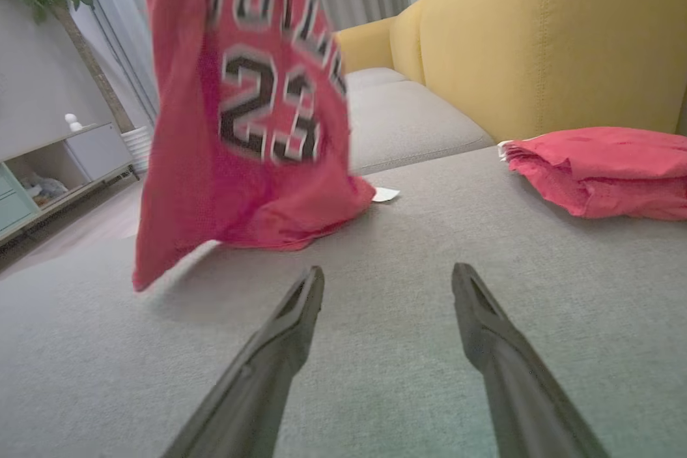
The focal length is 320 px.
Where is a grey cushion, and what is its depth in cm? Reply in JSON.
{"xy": [551, 302], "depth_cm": 19.8}
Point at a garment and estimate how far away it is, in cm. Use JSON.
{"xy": [245, 118], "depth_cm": 24.0}
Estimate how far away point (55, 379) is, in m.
0.231
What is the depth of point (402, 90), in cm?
119.0
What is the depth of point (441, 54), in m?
1.091
